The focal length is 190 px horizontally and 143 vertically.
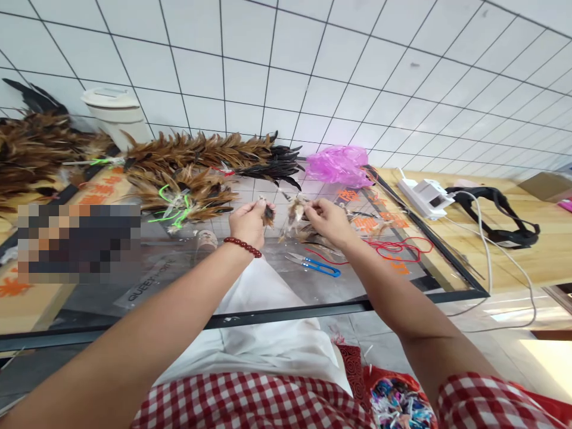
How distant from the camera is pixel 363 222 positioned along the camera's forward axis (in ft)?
1.51

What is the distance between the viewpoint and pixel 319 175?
1.843 feet

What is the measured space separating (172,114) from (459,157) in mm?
1033

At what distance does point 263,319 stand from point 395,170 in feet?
2.71

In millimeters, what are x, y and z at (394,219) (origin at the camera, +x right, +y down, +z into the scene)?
(294, 18, 507)

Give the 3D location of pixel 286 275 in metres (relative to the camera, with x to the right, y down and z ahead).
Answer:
(0.003, 0.485, 1.129)

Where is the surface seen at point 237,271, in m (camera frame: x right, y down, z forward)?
(-0.069, 0.106, 0.264)

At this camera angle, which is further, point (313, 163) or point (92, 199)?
point (313, 163)

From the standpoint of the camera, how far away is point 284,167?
19.52 inches

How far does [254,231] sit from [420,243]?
407 millimetres

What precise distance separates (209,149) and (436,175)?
0.94 metres

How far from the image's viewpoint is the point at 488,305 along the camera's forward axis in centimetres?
126.7

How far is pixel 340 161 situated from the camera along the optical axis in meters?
0.52

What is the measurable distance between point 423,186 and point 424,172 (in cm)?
34.8

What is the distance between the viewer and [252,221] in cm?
30.0

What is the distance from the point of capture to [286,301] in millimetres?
412

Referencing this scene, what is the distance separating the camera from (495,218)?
62.8 centimetres

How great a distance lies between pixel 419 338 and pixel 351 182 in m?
0.48

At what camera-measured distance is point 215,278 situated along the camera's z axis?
243 millimetres
